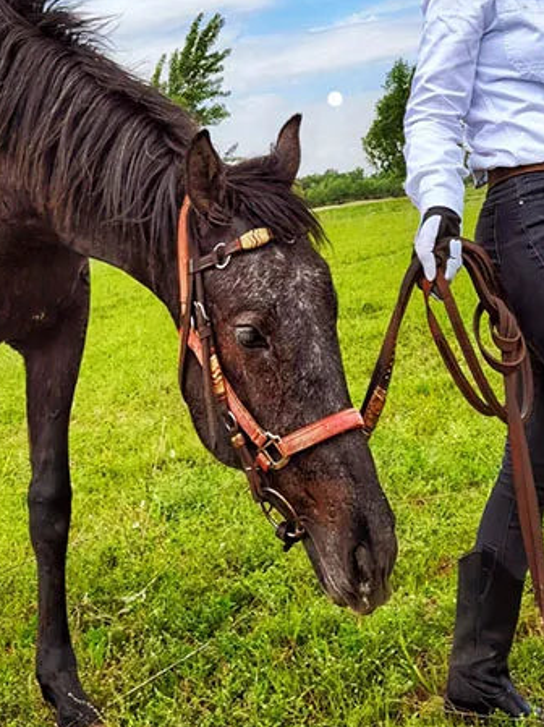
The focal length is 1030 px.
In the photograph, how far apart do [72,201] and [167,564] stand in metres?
2.41

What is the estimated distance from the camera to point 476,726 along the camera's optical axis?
139 inches

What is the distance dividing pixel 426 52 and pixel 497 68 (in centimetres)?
23

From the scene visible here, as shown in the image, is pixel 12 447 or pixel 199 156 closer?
pixel 199 156

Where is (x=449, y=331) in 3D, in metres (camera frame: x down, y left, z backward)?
(-0.37, -1.93, -11.18)

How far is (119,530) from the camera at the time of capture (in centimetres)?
624

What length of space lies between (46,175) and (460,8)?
5.24 feet

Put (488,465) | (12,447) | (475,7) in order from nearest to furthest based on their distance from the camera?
1. (475,7)
2. (488,465)
3. (12,447)

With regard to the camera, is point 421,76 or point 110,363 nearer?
point 421,76

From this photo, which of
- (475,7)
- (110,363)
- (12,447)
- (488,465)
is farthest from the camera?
(110,363)

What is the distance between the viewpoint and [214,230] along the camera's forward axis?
10.6 feet

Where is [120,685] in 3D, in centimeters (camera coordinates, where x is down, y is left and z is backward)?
(130, 62, -430)

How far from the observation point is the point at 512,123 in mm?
3204

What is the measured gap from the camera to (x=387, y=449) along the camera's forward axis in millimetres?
7071

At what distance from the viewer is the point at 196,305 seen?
3.26 m

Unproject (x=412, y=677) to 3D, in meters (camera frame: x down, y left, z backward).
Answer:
(1.16, -0.52, -3.92)

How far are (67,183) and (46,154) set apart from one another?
0.16 meters

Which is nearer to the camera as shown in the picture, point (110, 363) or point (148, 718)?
point (148, 718)

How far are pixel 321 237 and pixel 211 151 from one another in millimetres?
459

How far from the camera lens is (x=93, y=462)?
8.24 metres

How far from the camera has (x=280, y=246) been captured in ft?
10.4

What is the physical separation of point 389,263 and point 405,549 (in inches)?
523

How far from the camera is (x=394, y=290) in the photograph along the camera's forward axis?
14896 mm
